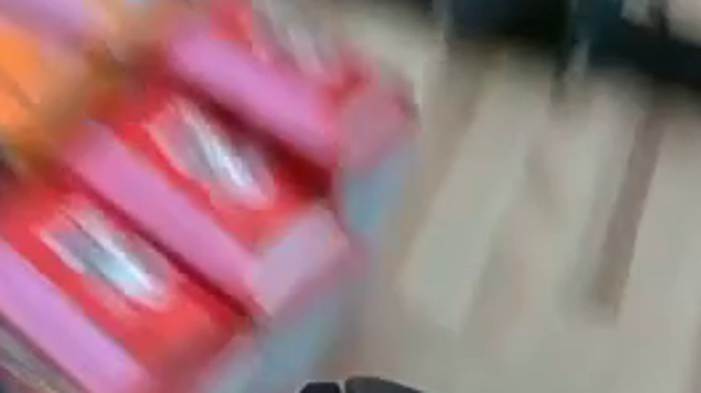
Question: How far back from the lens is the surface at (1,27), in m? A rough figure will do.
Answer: about 0.23 m

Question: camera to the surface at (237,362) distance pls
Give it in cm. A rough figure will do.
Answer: about 20 cm

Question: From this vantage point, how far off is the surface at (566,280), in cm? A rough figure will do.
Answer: about 56 cm

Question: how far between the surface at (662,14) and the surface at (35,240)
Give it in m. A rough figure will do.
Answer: about 0.62 m

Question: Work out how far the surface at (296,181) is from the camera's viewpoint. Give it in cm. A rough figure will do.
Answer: about 23 cm

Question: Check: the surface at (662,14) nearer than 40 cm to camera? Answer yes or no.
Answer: no

